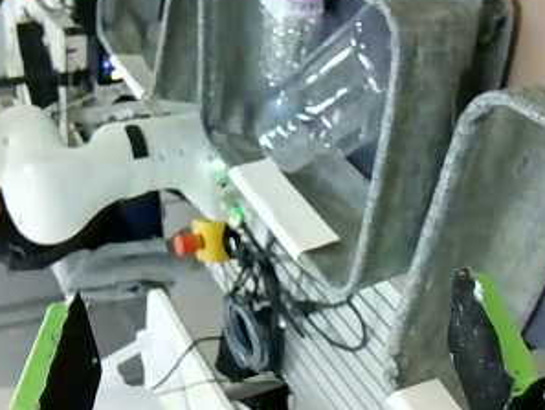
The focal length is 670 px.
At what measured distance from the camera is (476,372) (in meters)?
0.132

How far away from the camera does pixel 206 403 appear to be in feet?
3.709

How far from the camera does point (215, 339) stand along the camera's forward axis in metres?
1.217

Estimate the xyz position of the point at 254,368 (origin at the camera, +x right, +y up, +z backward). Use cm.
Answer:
(-2.8, -27.1, -109.0)

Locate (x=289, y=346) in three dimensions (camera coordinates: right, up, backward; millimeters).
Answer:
(27, -216, -1009)

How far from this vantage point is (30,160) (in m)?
0.839

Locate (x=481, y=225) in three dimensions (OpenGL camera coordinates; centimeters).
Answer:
(11.2, -1.2, -34.6)

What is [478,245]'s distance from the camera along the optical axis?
35.6 cm

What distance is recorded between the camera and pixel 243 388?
3.528ft

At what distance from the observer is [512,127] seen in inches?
11.98

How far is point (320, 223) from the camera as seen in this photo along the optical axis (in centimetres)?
53.4

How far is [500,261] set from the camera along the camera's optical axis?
0.370 metres
